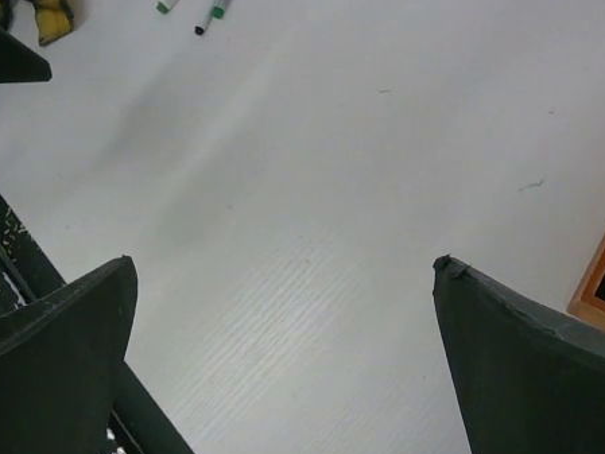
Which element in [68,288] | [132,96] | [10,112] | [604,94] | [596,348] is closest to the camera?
[596,348]

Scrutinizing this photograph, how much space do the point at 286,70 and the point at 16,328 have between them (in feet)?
1.322

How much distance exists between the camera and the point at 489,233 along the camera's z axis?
0.371 meters

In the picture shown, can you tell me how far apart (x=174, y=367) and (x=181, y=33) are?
1.048 feet

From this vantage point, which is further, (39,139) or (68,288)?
(39,139)

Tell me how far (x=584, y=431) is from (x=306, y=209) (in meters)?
0.347

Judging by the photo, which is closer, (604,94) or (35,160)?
(604,94)

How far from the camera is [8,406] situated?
0.081 metres

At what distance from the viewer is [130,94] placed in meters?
0.510

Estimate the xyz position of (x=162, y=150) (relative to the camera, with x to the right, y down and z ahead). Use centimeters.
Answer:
(-12.9, -7.1, 47.9)

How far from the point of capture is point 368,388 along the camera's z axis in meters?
0.367

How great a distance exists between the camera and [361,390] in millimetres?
368

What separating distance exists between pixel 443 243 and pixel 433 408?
0.112 meters

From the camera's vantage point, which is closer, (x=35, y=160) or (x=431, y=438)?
(x=431, y=438)

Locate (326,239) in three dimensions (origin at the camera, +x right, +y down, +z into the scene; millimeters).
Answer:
(18, 9, 407)

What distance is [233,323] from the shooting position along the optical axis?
0.410 meters

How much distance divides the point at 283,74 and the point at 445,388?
0.287 meters

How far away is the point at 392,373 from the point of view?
0.365 m

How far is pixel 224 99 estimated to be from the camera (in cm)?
47.4

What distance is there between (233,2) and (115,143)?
7.08 inches

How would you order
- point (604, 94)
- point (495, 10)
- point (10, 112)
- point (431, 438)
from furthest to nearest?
point (10, 112)
point (495, 10)
point (604, 94)
point (431, 438)

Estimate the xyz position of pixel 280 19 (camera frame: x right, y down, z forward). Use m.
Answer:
(-0.020, -0.193, 0.480)

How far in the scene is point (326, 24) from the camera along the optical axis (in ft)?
1.519
